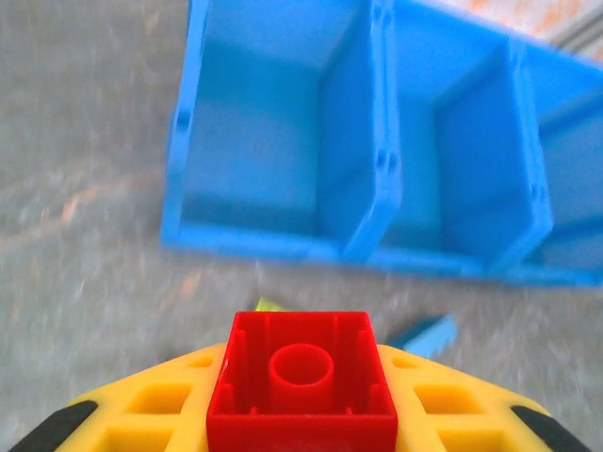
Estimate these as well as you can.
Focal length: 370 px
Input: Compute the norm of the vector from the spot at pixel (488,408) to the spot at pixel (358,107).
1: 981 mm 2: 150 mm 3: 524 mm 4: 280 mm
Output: 4
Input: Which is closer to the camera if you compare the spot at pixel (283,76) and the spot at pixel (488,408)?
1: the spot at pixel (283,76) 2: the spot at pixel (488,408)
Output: 2
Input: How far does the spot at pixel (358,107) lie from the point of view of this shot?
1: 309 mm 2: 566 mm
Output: 1
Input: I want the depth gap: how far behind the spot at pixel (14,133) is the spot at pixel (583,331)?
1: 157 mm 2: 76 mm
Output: 1
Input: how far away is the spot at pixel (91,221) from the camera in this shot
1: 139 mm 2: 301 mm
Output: 2
